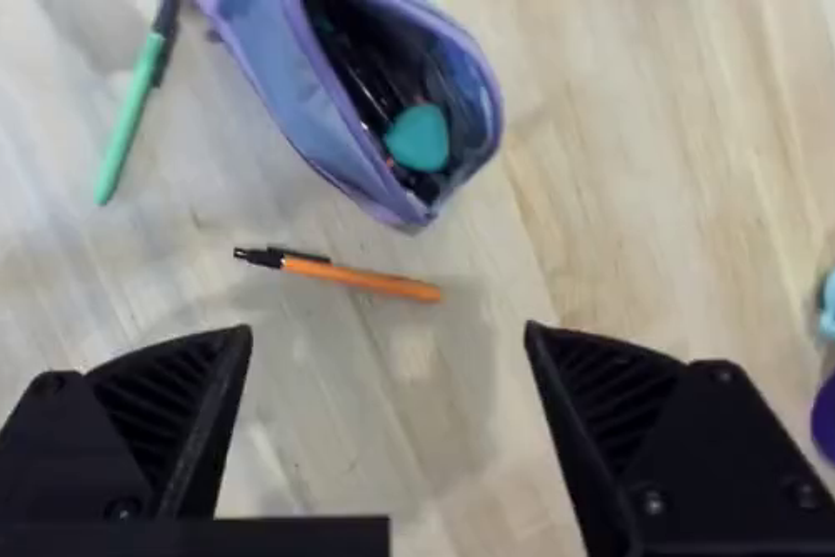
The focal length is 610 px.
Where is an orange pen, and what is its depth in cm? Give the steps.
Position in the image: (339, 274)
Edge pixels: (237, 248), (440, 295)
Apparent span = sqrt((440 - 237)^2 + (295 - 248)^2) = 208 px
Physical span: about 14.1 cm
Depth = focal length * physical span / apparent span = 610 * 14.1 / 208 = 41.4 cm
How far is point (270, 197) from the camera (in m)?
0.410
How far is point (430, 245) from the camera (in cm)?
42.9
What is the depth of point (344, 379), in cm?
42.9
